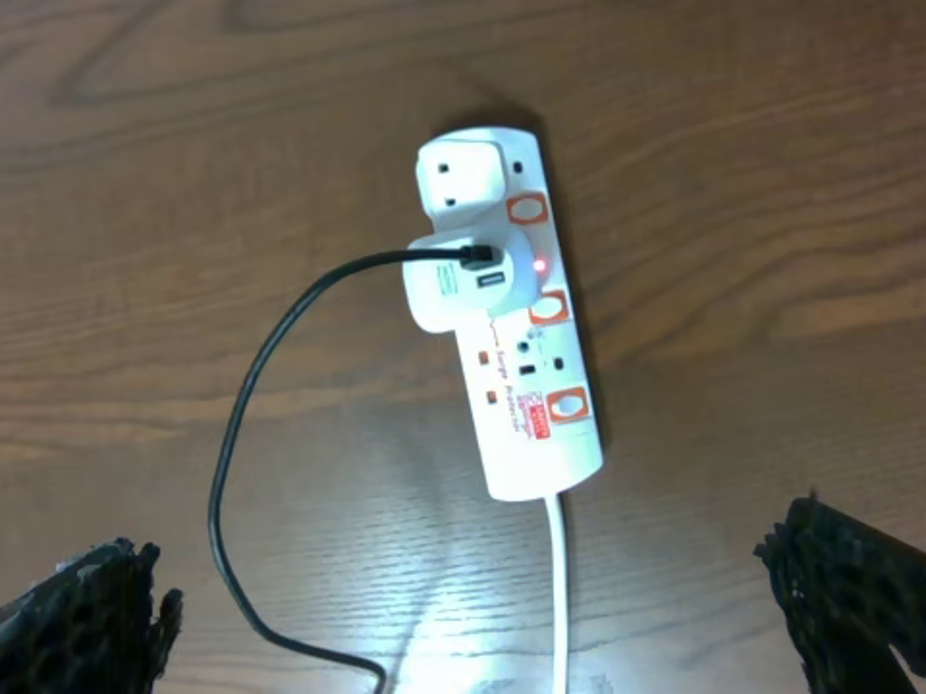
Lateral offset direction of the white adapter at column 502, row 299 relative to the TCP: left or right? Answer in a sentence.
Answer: To grasp the white adapter at column 502, row 299, the jaws have to slide right.
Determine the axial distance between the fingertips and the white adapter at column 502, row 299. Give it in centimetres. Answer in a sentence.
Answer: Only counting the approach direction, the white adapter at column 502, row 299 is forward of the fingertip plane by 23.2 cm.
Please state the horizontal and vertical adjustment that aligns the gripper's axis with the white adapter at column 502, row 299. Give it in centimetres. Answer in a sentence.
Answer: The sideways and vertical offset from the gripper's axis to the white adapter at column 502, row 299 is 3.2 cm to the right and 4.2 cm down.
